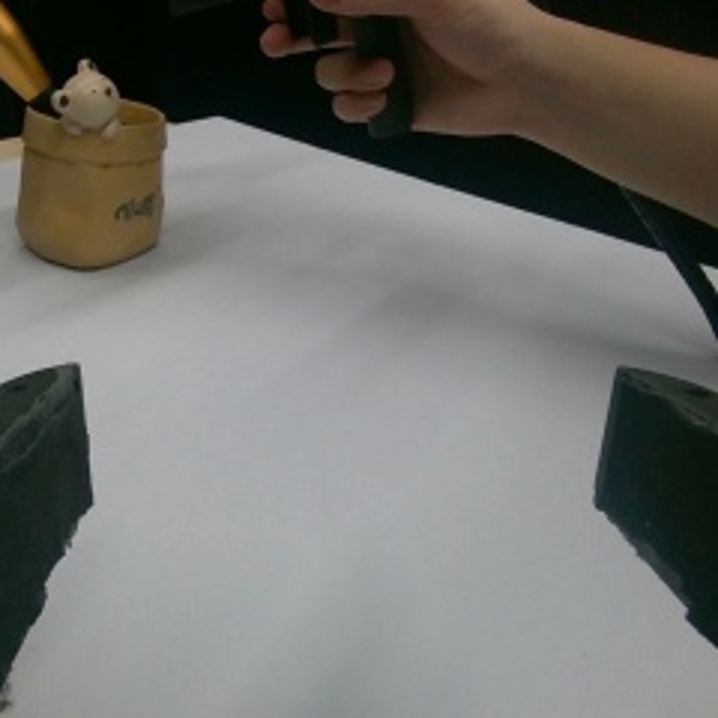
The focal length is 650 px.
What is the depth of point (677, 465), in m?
0.082
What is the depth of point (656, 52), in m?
0.308
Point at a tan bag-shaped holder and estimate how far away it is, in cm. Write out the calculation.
Pixel: (91, 186)
Endpoints: (21, 181), (161, 187)
Apparent span = √((161 - 21)² + (187 - 181)²) = 140 px
Real span ≈ 7.5 cm
Depth = focal length × real span / apparent span = 650 × 7.5 / 140 = 34.8 cm
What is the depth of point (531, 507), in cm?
26.0
